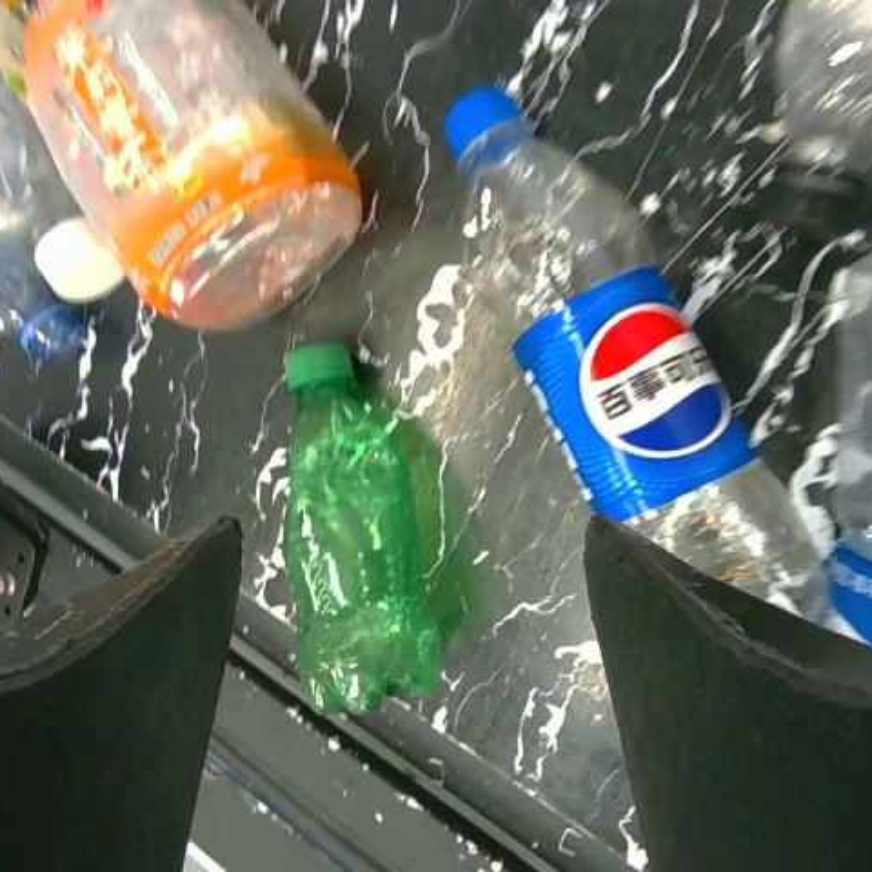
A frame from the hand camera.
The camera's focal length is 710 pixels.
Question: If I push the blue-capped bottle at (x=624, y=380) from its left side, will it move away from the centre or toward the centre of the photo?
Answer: away from the centre

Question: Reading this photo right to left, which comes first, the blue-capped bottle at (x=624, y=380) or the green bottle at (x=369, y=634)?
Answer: the blue-capped bottle

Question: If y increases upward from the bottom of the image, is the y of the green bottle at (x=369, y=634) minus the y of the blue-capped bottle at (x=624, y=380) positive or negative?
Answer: negative

